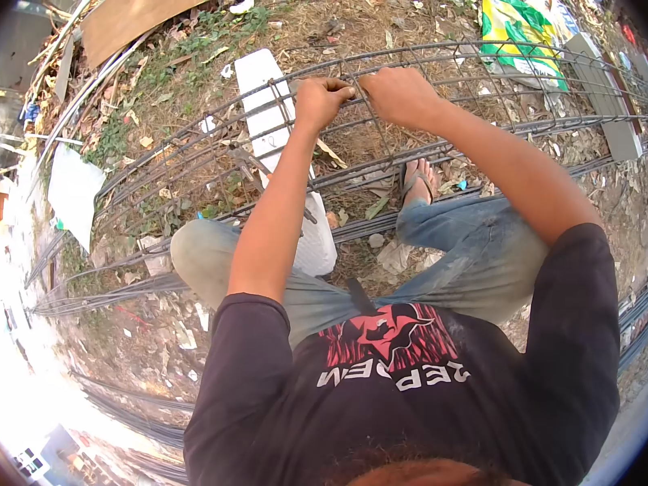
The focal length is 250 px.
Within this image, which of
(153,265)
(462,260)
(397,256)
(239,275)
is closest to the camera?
(239,275)

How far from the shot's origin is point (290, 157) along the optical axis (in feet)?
1.105

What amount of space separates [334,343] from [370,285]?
437 mm

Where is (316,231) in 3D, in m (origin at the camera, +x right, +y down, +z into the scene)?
(-0.017, -0.024, 0.535)

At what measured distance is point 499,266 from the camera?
10.75 inches

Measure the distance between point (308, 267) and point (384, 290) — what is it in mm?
314

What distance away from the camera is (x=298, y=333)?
0.427 m

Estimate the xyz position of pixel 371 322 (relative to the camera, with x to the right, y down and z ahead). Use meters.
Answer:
(0.075, 0.125, 0.374)

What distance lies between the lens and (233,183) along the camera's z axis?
0.733 m

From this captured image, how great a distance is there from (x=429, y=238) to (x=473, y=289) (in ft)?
0.704

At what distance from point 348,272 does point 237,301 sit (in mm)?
497

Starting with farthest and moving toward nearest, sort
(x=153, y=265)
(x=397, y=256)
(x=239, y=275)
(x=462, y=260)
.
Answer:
(x=153, y=265) > (x=397, y=256) > (x=462, y=260) > (x=239, y=275)

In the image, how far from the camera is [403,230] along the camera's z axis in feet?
2.101

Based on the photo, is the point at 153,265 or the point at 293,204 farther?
the point at 153,265

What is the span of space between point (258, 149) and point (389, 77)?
34.0 centimetres

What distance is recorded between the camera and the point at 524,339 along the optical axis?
7.88 inches

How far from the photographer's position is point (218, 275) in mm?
357

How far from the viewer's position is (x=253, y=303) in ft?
0.941

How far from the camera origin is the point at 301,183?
0.348m

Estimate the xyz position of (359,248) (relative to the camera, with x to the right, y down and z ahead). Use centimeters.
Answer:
(10.5, 1.6, 73.6)

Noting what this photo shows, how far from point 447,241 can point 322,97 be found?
341 millimetres
